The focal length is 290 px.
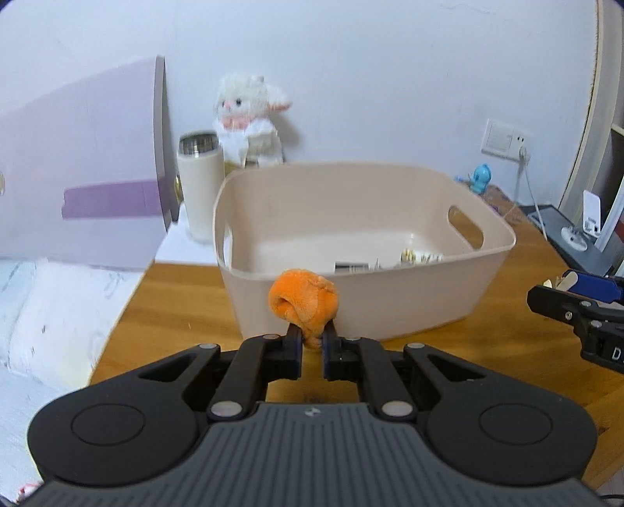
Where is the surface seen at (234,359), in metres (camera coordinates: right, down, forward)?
(-0.024, 0.033, 0.085)

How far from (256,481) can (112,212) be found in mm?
785

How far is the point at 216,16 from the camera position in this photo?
0.45 metres

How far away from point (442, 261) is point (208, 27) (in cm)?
65.1

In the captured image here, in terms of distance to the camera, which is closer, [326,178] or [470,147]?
[326,178]

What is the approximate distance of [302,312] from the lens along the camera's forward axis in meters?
0.12

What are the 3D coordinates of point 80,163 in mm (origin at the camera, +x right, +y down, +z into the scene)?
(-603, -236, 550)

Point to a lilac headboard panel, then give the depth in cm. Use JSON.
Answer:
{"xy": [86, 172], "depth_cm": 56.1}

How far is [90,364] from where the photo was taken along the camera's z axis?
0.49 metres

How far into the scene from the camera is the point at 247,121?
1.655ft

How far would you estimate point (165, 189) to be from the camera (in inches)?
24.67

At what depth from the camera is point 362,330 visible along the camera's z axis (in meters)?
0.25

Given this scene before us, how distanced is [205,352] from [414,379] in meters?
0.07

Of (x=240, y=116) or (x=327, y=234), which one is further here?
(x=240, y=116)

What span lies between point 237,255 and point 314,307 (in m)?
0.23

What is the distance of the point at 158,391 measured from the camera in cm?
6.1

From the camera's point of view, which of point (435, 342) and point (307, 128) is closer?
point (435, 342)

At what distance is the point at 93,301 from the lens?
2.009 ft
